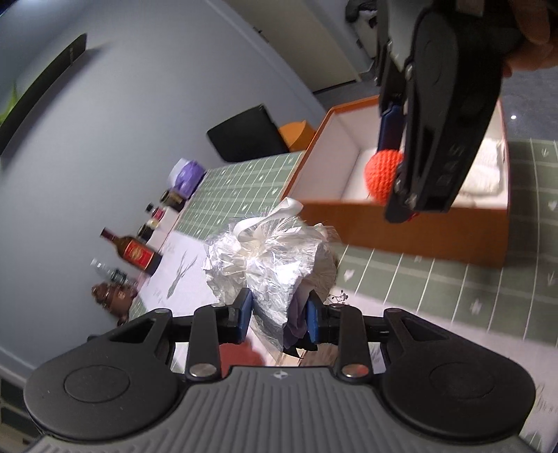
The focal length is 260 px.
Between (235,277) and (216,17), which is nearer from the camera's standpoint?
(235,277)

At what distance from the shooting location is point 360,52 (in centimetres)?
192.2

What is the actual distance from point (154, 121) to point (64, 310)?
0.92m

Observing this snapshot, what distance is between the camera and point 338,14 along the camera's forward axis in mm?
1685

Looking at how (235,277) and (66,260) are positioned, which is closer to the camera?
(235,277)

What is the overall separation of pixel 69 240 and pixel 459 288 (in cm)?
119.5

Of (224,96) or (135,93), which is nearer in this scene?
(135,93)

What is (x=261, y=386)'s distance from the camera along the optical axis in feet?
0.17

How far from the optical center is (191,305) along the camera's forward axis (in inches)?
23.29

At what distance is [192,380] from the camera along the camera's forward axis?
5.5 cm

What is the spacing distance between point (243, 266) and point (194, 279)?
0.54 metres

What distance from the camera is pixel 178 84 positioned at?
1003 millimetres

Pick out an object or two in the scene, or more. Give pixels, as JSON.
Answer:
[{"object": "white ribbon", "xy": [279, 213]}, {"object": "crinkled clear plastic bag", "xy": [265, 258]}]

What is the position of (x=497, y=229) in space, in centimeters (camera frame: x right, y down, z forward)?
(18.6, -0.4, 16.5)

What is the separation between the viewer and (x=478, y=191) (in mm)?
257

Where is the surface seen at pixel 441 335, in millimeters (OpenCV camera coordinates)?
(53, 34, 69)

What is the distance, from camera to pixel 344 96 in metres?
2.22

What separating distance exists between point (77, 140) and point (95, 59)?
0.39m
